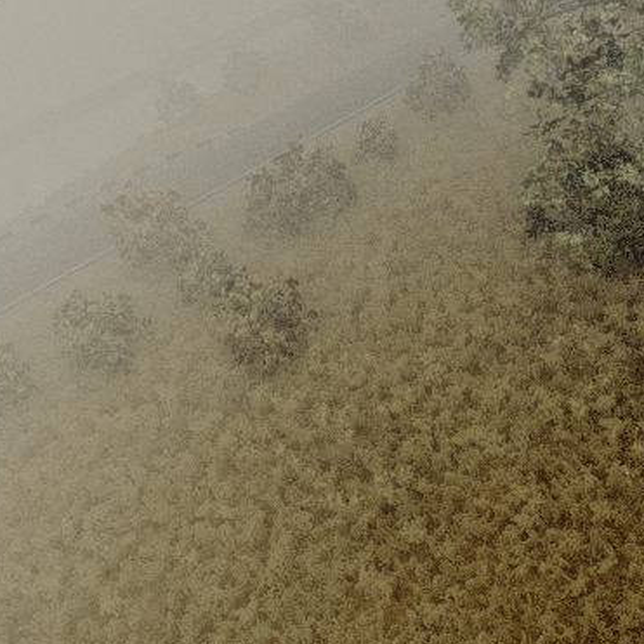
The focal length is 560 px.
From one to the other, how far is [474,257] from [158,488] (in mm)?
10993

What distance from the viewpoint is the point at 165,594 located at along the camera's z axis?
41.3 feet

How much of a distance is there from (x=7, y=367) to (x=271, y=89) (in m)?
28.2

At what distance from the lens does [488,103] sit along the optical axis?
26021mm

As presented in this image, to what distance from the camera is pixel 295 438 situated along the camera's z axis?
47.8ft

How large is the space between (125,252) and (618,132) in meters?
19.0

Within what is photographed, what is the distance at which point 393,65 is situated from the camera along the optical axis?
34.5 m

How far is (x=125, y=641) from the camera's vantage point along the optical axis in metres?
12.4

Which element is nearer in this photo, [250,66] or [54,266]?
[54,266]

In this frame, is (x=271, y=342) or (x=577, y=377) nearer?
(x=577, y=377)

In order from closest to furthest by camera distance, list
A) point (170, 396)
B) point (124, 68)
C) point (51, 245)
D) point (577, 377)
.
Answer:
point (577, 377)
point (170, 396)
point (51, 245)
point (124, 68)

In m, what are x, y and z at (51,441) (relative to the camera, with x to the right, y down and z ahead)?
(-8.18, 3.61, 18.67)

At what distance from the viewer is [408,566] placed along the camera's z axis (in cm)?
1102

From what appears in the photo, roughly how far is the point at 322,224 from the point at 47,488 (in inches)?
507

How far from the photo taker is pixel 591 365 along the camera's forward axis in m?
12.8

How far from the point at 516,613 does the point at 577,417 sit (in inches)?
164

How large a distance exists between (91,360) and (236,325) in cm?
770

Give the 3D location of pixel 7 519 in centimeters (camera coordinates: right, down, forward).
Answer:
(-815, 516, 1630)

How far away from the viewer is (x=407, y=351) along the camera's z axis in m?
15.5

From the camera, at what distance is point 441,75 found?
81.4ft

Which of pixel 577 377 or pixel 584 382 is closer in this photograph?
pixel 584 382

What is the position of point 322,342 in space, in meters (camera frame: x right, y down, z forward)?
(0.09, 0.57, 16.70)

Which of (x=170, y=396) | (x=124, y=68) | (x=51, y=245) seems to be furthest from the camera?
(x=124, y=68)
